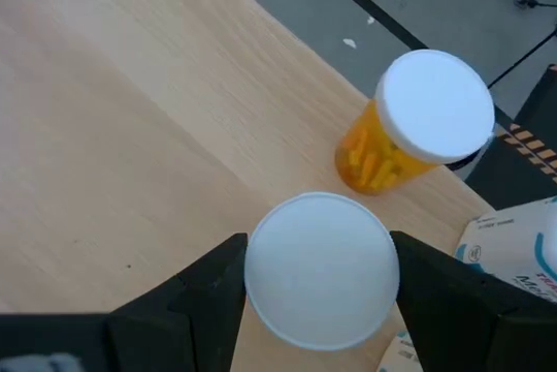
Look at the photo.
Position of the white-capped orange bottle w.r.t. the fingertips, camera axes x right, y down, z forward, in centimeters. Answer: (3.9, -4.1, 0.9)
